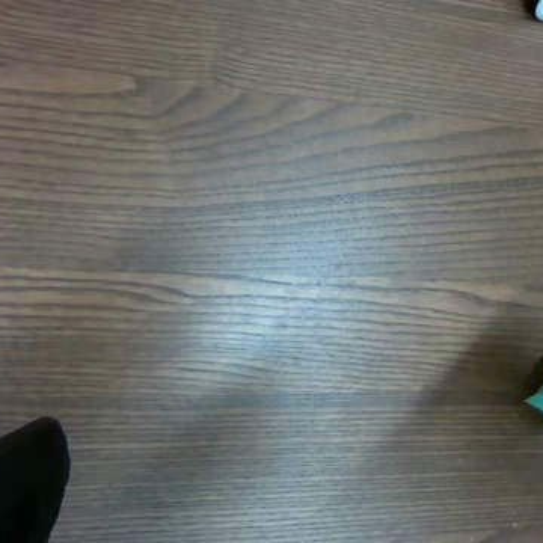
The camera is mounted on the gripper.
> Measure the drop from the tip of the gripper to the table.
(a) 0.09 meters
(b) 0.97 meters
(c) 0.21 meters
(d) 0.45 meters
(c)
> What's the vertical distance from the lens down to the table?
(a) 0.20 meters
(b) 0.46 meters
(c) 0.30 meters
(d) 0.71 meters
(c)
